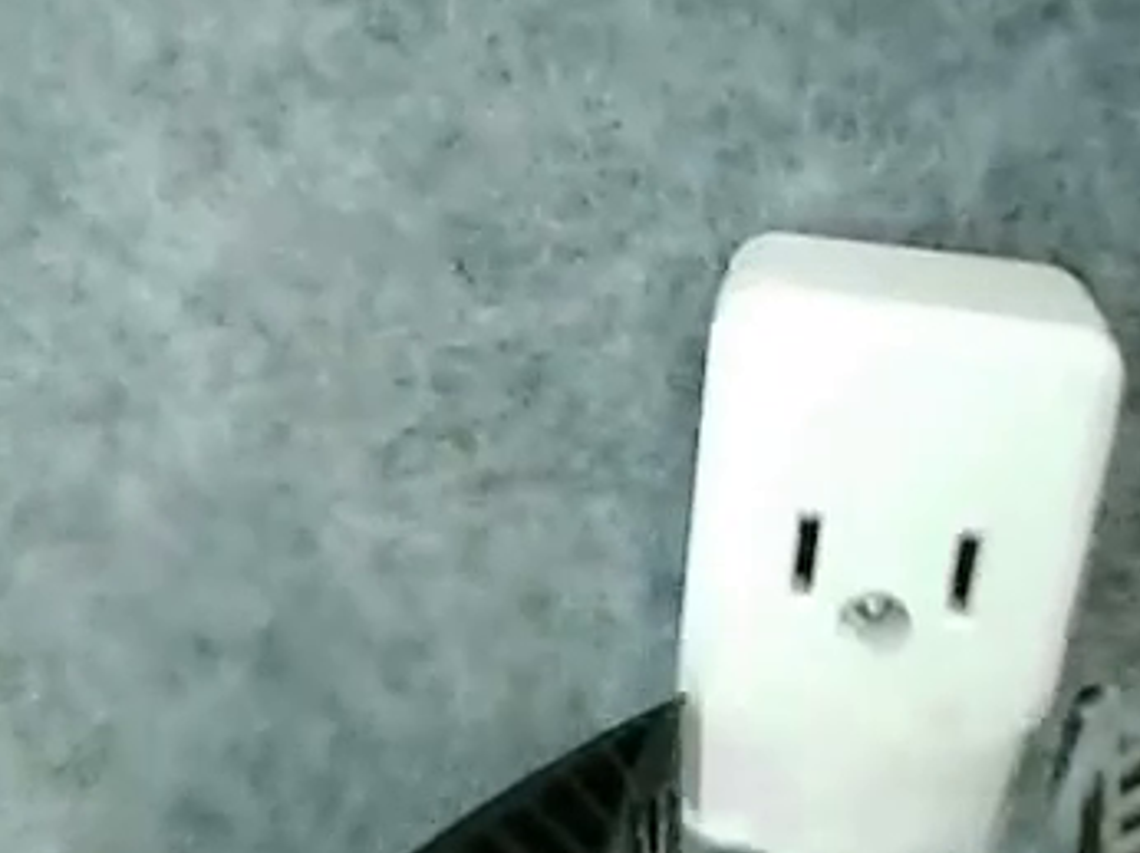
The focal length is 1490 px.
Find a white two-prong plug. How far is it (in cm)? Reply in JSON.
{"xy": [907, 416], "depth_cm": 10.7}
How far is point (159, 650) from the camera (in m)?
0.139
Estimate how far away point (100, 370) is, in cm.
12.9
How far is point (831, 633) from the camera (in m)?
0.114
